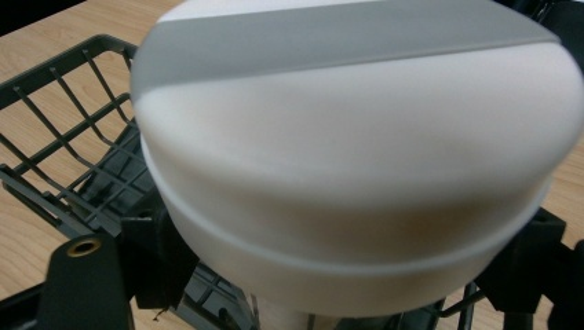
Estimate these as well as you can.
the basket at pixel (62, 138) camera depth: 17.7 cm
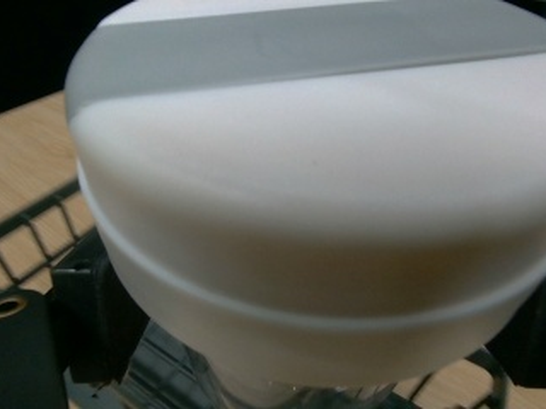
the container at pixel (343, 212) camera depth: 4.2 cm
